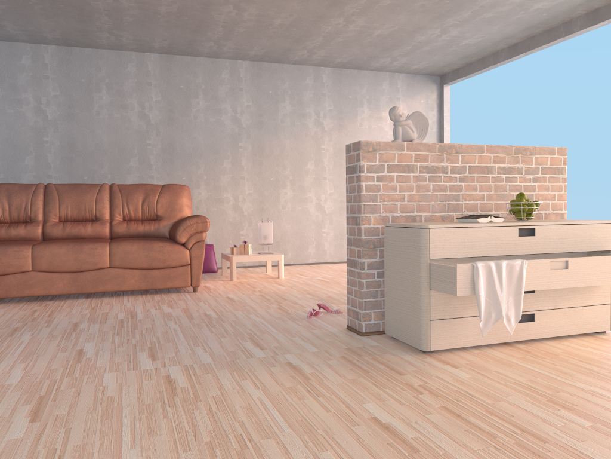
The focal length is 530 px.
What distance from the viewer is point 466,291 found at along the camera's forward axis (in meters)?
2.30

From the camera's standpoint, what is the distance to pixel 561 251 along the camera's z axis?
273 centimetres

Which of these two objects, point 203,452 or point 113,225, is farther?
point 113,225

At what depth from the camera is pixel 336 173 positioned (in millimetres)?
6728

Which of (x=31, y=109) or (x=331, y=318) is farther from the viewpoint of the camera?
(x=31, y=109)

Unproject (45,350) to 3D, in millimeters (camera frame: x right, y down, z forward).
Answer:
(-1311, 608, 2664)

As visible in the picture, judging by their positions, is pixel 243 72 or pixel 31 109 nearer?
pixel 31 109

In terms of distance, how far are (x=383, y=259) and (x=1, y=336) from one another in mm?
2185

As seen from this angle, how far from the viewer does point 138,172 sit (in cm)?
595

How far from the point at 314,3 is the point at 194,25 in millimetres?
1265

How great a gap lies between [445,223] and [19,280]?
3.22 meters

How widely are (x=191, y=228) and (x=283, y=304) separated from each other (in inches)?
43.9

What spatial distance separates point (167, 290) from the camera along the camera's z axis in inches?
183

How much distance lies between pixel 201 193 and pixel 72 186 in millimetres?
1603

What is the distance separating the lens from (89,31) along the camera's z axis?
17.2ft

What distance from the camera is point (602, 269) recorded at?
2545 millimetres

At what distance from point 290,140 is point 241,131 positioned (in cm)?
61

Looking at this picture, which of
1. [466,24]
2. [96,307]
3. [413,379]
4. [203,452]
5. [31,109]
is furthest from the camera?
[31,109]

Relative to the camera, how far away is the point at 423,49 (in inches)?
235

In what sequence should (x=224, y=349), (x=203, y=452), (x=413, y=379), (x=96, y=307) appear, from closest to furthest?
(x=203, y=452)
(x=413, y=379)
(x=224, y=349)
(x=96, y=307)

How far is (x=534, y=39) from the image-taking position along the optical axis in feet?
18.1

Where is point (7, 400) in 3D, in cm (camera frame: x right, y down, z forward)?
(-110, 63, 196)

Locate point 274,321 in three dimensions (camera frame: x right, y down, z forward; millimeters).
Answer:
(-194, 571, 3277)
